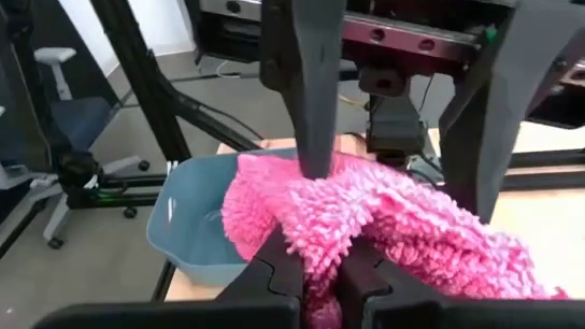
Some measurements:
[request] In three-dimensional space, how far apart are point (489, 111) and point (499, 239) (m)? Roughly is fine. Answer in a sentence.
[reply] I'd say 0.04 m.
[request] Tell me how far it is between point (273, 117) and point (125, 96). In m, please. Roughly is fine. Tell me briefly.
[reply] Best guess: 1.70 m.
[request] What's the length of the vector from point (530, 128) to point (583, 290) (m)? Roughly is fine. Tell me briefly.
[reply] Around 0.35 m, point to point.
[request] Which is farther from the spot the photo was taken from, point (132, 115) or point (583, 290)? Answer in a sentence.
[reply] It's point (132, 115).
